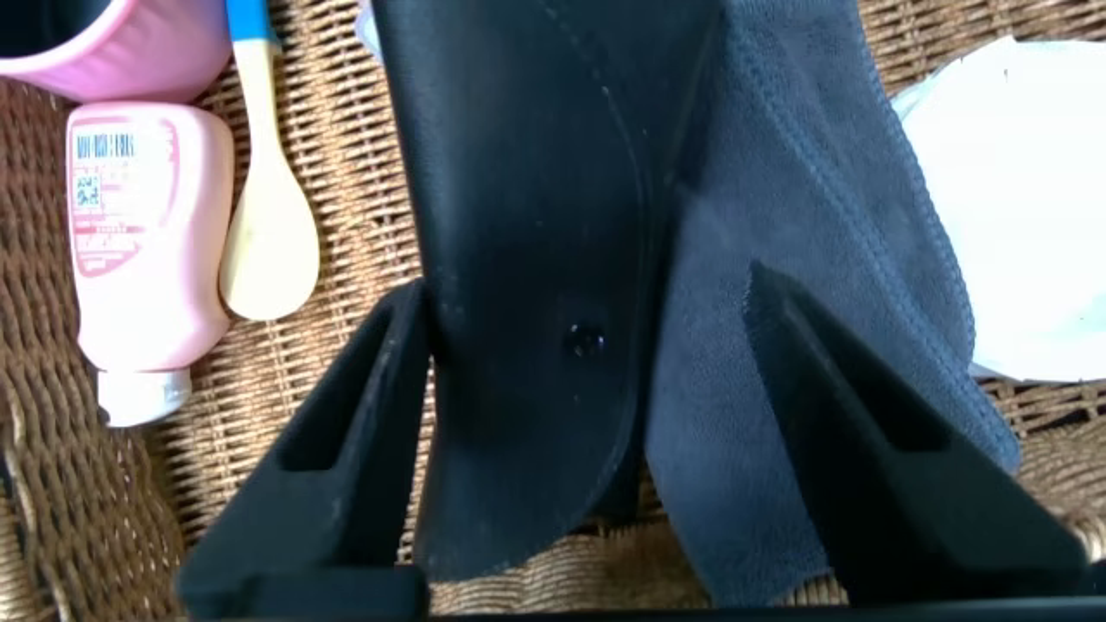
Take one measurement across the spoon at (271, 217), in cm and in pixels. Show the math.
Real size ≈ 10.5 cm
Edges: (270, 320), (275, 37)
Apparent size = √((275 - 270)² + (320 - 37)²) = 283 px
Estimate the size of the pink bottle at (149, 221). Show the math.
Real size ≈ 10.5 cm
Edges: (149, 102), (149, 406)
Apparent size = 406 - 102 = 304 px
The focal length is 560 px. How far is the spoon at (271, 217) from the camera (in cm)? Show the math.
Distance from the camera = focal length × real size / apparent size = 560 × 10.5 / 283 = 20.8 cm
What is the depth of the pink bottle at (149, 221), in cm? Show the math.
Distance from the camera = focal length × real size / apparent size = 560 × 10.5 / 304 = 19.3 cm
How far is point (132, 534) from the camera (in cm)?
20.0
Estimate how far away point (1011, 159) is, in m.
0.159
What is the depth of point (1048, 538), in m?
0.066
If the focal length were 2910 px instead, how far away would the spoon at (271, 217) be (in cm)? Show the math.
Distance from the camera = focal length × real size / apparent size = 2910 × 10.5 / 283 = 108.0 cm
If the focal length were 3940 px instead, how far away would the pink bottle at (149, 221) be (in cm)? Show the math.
Distance from the camera = focal length × real size / apparent size = 3940 × 10.5 / 304 = 136.1 cm
